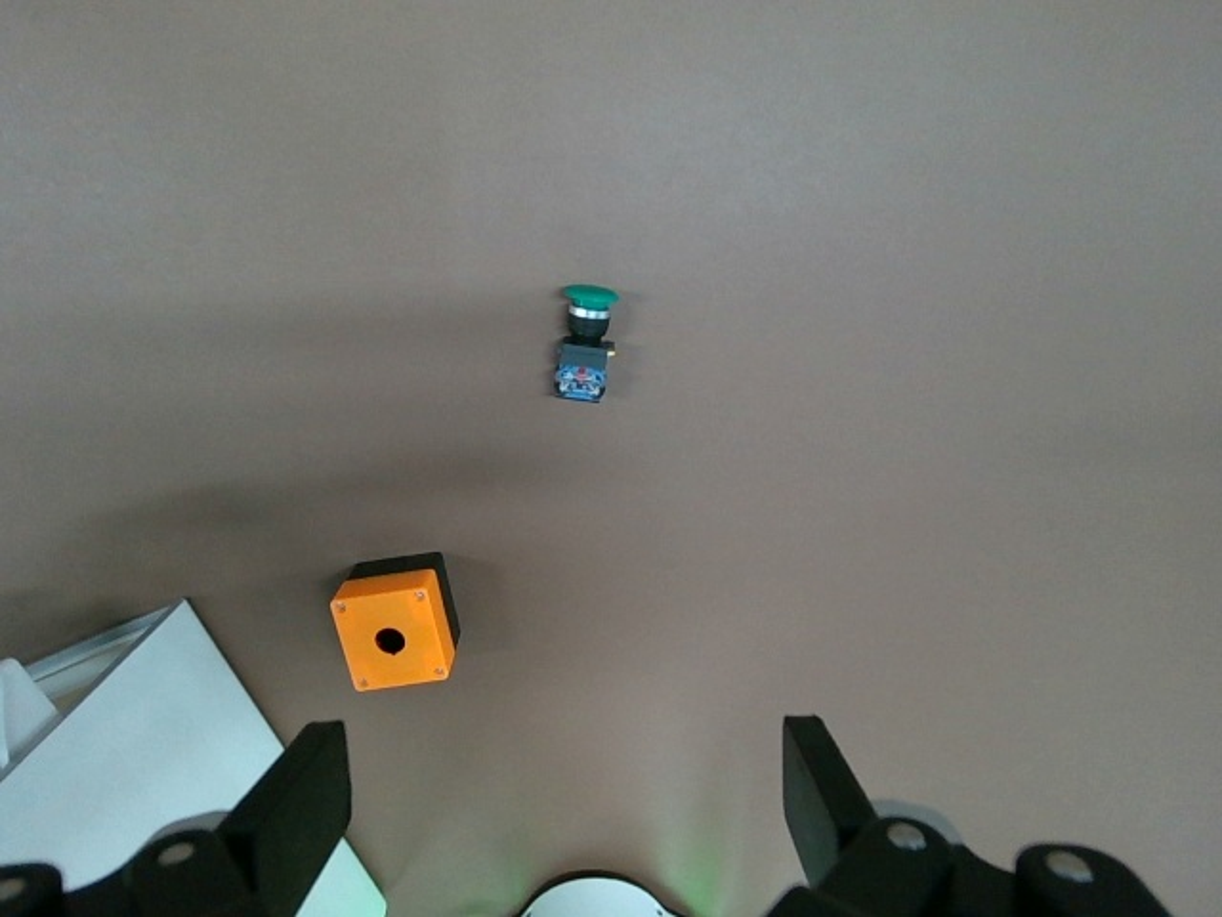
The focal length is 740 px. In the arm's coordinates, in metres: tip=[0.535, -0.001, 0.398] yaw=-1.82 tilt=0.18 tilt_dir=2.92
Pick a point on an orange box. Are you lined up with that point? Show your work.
Orange box: at (392, 610)
Going straight down, the gripper lands at: (591, 388)
Error right in the image: about -0.147 m
Error up in the image: about -0.154 m
Image right, in the arm's axes = (cos(yaw), sin(yaw)) = (cos(-1.82), sin(-1.82)) = (-0.247, -0.969)
Image up, in the arm's axes = (-sin(yaw), cos(yaw)) = (0.969, -0.247)
Move = error right * image right + error up * image up = -0.147 * (-0.247, -0.969) + (-0.154) * (0.969, -0.247) = (-0.113, 0.180) m
New position = tip + move = (0.535, -0.001) + (-0.113, 0.180) = (0.422, 0.179) m
Length of the move = sqrt((-0.113)^2 + 0.180^2) = 0.213 m
Lined up (within 0.02 m)? 0.213 >= 0.02, so no
